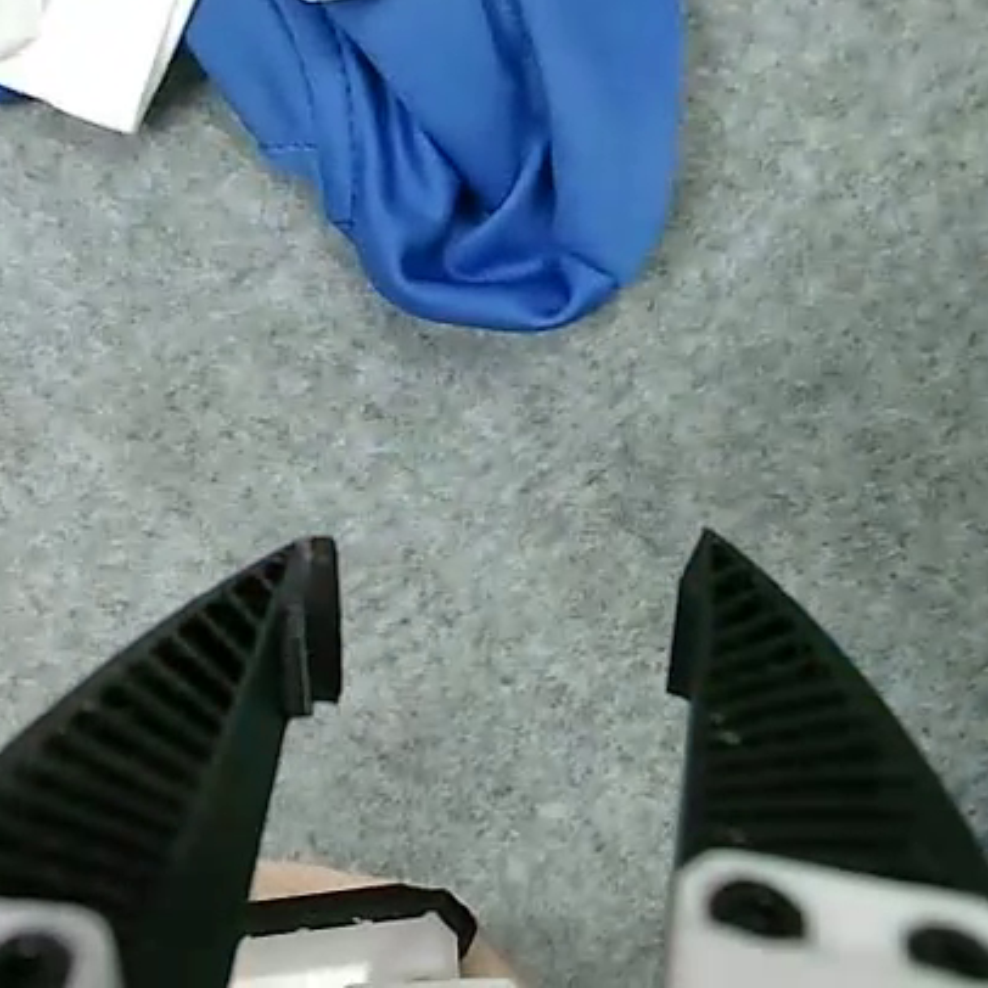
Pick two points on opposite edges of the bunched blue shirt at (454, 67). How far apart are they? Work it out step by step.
Physical size ≈ 9.0 cm
Endpoints: (192, 52), (681, 80)
Size in pixels = √((681 − 192)² + (80 − 52)²) = 490 px
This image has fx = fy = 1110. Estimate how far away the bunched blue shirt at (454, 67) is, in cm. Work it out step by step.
Distance from the camera = focal length × physical size ÷ size in pixels = 1110 × 9.0 ÷ 490 = 20.4 cm
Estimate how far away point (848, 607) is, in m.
0.243
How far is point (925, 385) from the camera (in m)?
0.228
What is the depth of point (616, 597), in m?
0.243
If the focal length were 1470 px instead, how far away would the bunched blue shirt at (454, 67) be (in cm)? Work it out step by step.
Distance from the camera = focal length × physical size ÷ size in pixels = 1470 × 9.0 ÷ 490 = 27.0 cm
